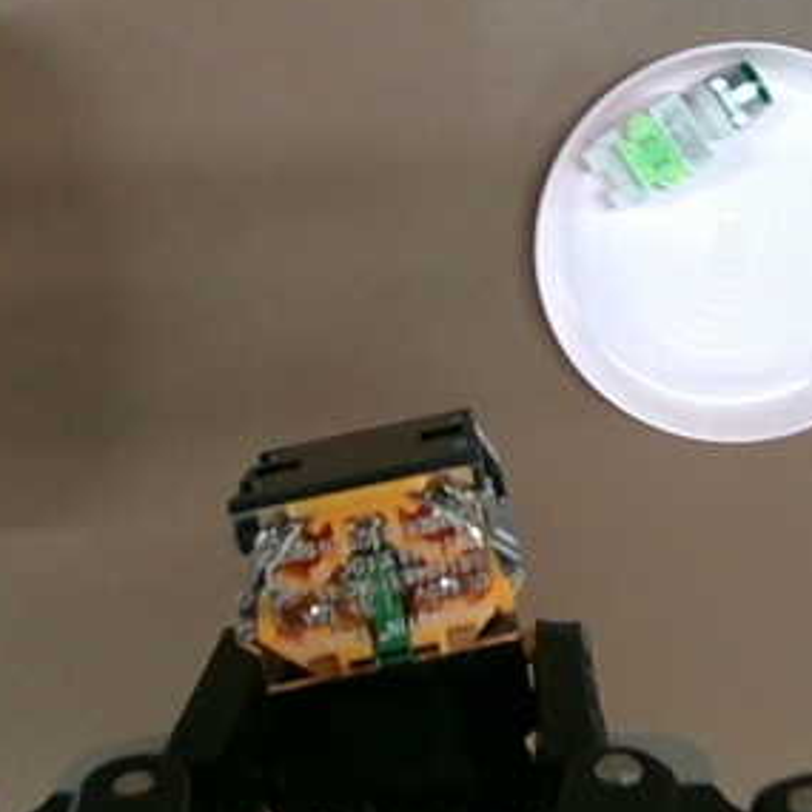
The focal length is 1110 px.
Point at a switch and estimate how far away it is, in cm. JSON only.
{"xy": [380, 568], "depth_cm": 14.9}
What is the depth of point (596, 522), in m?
0.546
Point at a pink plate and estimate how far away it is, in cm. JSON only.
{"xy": [770, 323], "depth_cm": 52.1}
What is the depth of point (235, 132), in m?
0.519
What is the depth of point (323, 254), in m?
0.527
